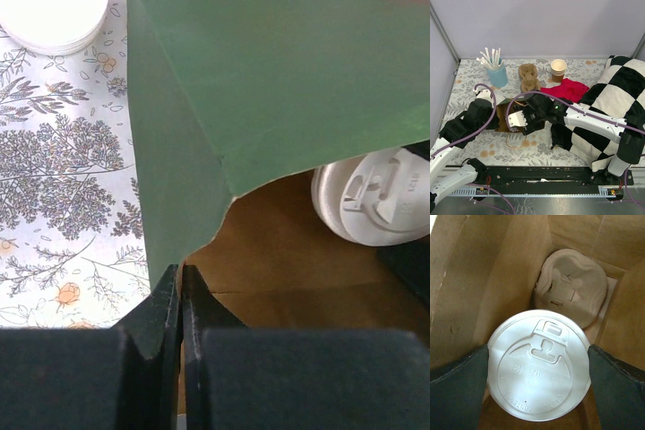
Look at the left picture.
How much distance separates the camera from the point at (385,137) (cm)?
11 cm
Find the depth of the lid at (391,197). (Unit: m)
0.20 m
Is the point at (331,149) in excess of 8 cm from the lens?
yep
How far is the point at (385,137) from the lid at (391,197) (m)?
0.11 m
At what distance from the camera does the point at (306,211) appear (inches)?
10 in
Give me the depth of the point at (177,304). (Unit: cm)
10 cm
